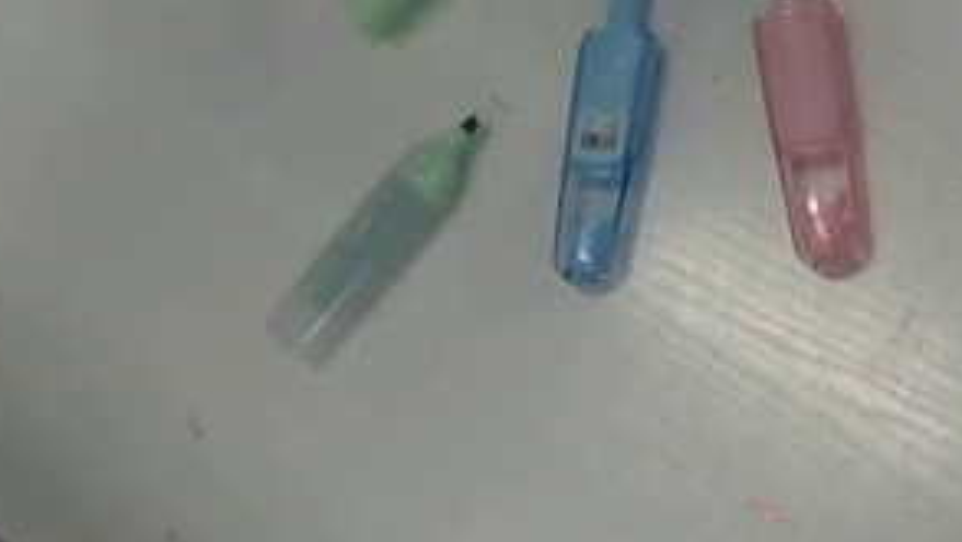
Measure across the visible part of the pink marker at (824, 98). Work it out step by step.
True size ≈ 2.7 cm
Endpoints: (768, 107), (856, 94)
Apparent size = √((856 - 768)² + (107 - 94)²) = 89 px
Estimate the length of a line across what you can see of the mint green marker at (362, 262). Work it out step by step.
True size ≈ 10.3 cm
Endpoints: (288, 349), (478, 127)
Apparent size = √((478 - 288)² + (349 - 127)²) = 292 px
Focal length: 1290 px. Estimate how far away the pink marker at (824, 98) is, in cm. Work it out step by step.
Distance from the camera = focal length × true size / apparent size = 1290 × 2.7 / 89 = 39.1 cm
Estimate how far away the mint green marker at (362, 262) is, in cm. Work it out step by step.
Distance from the camera = focal length × true size / apparent size = 1290 × 10.3 / 292 = 45.5 cm
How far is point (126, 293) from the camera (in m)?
0.488
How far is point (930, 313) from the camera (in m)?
0.381
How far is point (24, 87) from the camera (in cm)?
51.9
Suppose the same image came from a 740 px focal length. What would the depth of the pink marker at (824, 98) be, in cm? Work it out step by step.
Distance from the camera = focal length × true size / apparent size = 740 × 2.7 / 89 = 22.4 cm
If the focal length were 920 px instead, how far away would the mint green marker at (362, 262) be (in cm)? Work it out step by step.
Distance from the camera = focal length × true size / apparent size = 920 × 10.3 / 292 = 32.5 cm
